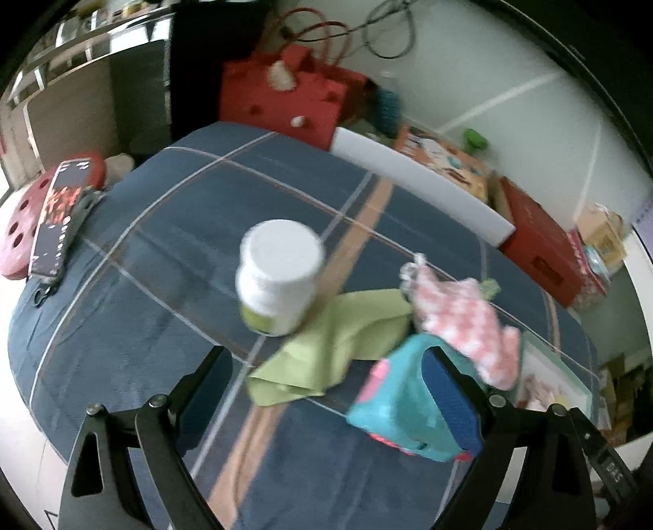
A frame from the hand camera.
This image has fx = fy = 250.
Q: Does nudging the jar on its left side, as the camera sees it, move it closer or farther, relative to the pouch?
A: Closer
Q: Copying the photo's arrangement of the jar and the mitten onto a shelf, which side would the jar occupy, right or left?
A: Left
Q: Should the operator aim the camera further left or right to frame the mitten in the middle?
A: Right
